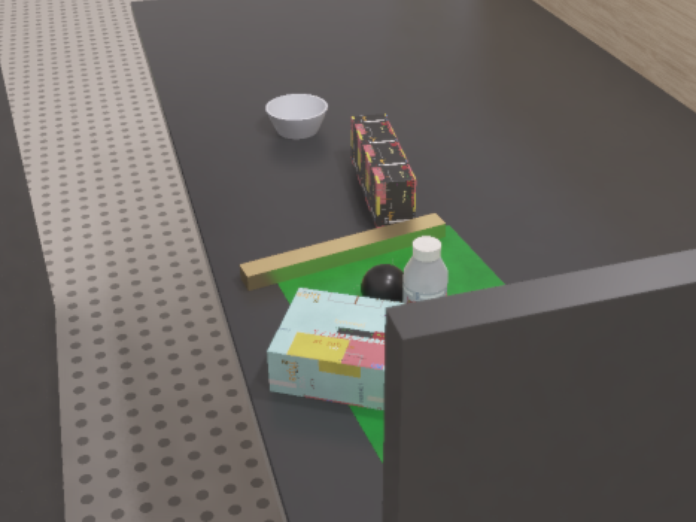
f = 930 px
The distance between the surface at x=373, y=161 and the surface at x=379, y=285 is 250 mm.
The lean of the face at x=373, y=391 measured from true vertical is 0°.
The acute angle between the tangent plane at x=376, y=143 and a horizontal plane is 0°.
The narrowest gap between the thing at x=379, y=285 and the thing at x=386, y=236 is 74 mm.
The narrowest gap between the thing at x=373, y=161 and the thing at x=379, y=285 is 143 mm.
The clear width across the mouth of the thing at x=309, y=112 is 91 mm.
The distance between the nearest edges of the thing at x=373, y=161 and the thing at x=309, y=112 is 87 mm.
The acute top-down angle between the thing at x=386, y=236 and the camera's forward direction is 65°.
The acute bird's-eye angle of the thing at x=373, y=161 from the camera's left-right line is 81°.
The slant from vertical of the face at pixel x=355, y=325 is 90°.
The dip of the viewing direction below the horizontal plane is 34°.
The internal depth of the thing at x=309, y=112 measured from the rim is 39 mm.
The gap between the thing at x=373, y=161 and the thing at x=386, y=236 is 12 mm.
